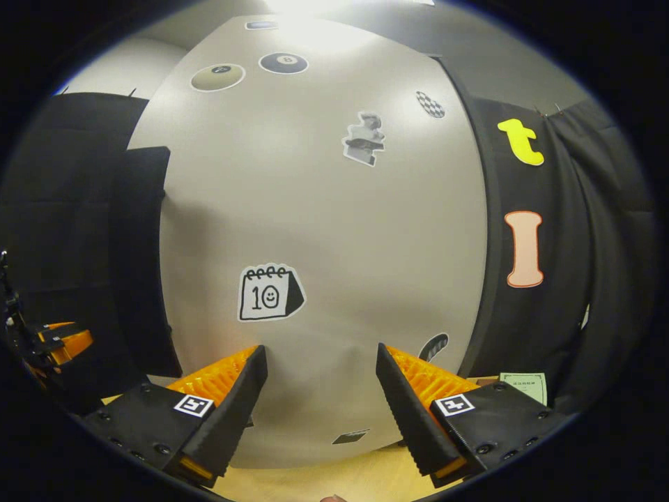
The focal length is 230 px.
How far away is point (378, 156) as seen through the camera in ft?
0.59

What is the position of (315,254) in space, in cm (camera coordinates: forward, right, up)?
(15.9, -1.4, -0.3)

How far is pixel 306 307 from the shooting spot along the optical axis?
0.513 feet

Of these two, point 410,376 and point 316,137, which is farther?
point 316,137

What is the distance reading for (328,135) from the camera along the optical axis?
16.2 centimetres

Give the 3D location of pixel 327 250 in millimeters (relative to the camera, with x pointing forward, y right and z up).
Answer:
(162, -5, 0)

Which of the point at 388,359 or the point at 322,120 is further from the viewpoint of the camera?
the point at 322,120

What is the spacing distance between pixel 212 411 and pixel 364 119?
0.839ft

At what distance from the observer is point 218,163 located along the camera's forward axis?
13.3 centimetres

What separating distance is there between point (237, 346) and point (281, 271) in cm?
7.2

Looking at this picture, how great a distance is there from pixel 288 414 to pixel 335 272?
158 millimetres

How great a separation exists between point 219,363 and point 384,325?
5.34 inches

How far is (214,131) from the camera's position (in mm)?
130

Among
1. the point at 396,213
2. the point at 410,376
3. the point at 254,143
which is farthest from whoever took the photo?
the point at 396,213

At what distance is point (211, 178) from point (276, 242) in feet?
0.23

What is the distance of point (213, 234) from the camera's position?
0.13 metres

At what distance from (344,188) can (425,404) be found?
166 millimetres

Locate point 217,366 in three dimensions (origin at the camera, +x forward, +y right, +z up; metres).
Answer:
(0.102, -0.069, -0.078)

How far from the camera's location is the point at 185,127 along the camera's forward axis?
0.392 ft

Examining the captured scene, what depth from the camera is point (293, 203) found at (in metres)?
0.15

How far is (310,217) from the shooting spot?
0.516 ft

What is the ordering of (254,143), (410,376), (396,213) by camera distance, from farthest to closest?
(396,213) → (254,143) → (410,376)
